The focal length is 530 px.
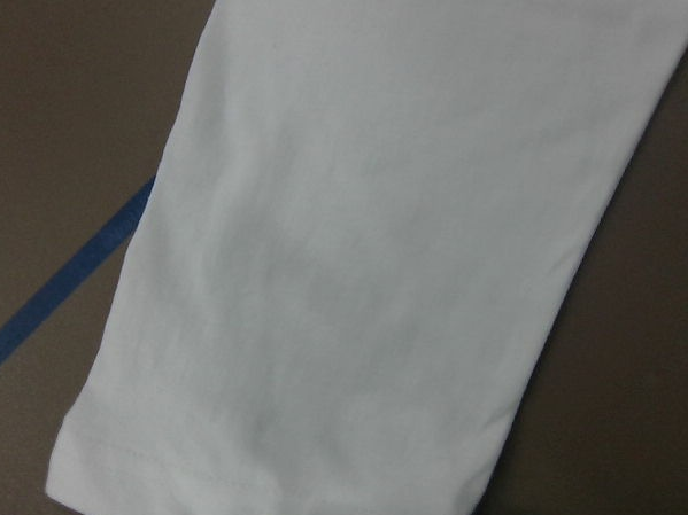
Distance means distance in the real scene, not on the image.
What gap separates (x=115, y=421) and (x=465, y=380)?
111 millimetres

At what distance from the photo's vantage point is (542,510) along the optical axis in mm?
150

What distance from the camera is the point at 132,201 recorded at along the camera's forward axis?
0.609 feet

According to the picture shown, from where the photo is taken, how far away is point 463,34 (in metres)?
0.184

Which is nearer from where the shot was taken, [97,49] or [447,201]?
[447,201]

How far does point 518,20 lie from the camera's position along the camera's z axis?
7.20 inches

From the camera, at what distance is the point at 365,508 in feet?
0.510

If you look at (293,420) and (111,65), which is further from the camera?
(111,65)

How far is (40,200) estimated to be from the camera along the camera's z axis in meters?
0.190

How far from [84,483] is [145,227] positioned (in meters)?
0.084

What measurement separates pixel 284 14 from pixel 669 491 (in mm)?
195

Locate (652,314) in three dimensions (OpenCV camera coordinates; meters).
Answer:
(0.091, 0.017, 0.158)

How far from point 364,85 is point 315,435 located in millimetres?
117

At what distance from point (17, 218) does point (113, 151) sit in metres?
0.041

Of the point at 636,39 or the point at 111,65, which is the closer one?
the point at 636,39

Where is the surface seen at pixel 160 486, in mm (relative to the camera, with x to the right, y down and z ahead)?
(-57, 71, 164)

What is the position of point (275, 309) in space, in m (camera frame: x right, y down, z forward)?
(-0.022, 0.017, 0.171)

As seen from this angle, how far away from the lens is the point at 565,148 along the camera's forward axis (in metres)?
0.171

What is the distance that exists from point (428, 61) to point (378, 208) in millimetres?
55

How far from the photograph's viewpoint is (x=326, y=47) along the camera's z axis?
0.621ft

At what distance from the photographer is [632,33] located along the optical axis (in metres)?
0.177
